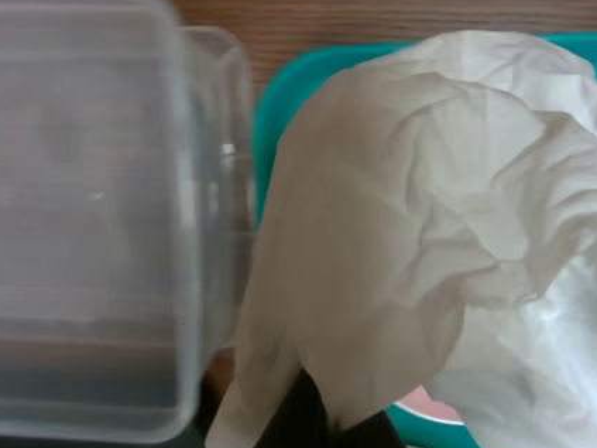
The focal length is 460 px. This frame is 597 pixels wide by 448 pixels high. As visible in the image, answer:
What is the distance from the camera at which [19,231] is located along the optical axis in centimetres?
30.5

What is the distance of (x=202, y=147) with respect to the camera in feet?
0.91

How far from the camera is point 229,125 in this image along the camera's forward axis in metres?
0.27

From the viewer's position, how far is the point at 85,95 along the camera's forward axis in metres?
0.28

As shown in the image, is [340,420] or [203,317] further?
[203,317]

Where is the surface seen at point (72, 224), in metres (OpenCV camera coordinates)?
(-0.141, 0.000, 0.298)

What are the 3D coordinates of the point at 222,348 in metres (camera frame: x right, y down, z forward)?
(-0.049, 0.080, 0.302)

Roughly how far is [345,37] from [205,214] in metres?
0.13

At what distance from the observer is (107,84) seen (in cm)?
27.9

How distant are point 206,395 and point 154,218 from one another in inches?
4.77

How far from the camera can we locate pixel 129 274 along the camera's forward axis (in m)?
0.30

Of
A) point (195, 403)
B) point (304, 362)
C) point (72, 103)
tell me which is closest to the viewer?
point (304, 362)

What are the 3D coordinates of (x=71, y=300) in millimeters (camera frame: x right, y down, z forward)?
(-146, 49, 308)

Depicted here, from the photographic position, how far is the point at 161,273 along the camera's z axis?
11.58 inches

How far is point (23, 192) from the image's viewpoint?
0.30m

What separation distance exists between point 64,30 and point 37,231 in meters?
0.12

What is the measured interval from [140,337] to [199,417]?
0.06m

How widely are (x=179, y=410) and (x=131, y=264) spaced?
0.13 m

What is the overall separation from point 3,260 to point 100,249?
0.223ft

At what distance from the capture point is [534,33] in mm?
235

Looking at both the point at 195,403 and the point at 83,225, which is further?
the point at 83,225

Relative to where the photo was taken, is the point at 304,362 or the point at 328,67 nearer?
the point at 304,362

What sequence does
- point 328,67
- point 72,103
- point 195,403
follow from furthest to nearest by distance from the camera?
1. point 72,103
2. point 328,67
3. point 195,403
